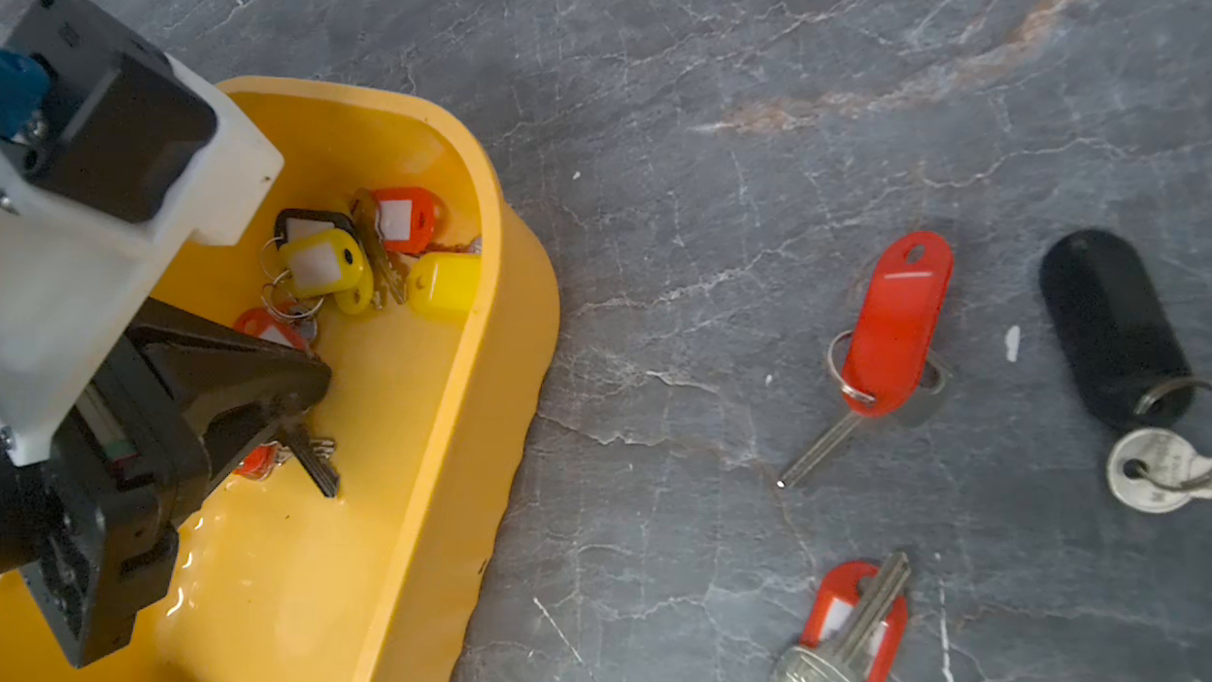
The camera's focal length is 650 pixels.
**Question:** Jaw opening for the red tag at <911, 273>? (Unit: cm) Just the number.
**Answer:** 1.9

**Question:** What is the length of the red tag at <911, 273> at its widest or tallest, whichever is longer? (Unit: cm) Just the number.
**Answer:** 4.9

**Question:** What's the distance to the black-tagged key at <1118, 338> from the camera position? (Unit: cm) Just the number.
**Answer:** 15.8

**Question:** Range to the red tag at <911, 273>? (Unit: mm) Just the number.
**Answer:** 174

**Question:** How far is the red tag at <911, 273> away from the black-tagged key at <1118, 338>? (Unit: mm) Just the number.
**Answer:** 48

